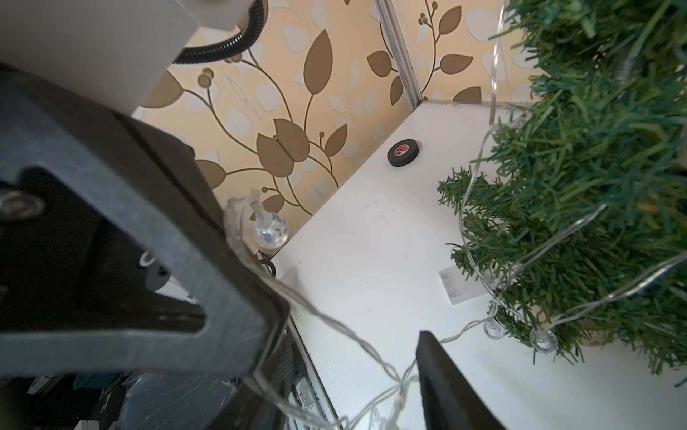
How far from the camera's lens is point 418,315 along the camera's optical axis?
40.1 centimetres

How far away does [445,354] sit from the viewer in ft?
0.267

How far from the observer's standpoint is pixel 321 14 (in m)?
0.642

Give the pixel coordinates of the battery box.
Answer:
(460, 286)

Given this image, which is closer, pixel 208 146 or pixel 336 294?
pixel 336 294

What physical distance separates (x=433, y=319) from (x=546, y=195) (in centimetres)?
31.6

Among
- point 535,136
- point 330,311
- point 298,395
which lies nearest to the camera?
point 535,136

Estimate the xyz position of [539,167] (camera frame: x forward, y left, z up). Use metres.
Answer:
(0.120, -0.095, 0.020)

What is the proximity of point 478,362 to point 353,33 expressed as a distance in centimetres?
79.2

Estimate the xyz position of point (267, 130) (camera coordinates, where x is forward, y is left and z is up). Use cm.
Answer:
(66.9, 22.6, 20.9)

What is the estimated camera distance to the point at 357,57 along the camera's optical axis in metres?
0.735

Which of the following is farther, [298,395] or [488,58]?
[488,58]

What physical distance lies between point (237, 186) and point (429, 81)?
0.673 meters

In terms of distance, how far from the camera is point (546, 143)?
121 mm

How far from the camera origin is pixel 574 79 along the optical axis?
0.115 metres

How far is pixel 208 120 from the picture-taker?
0.588m

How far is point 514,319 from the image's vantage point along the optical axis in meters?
0.203
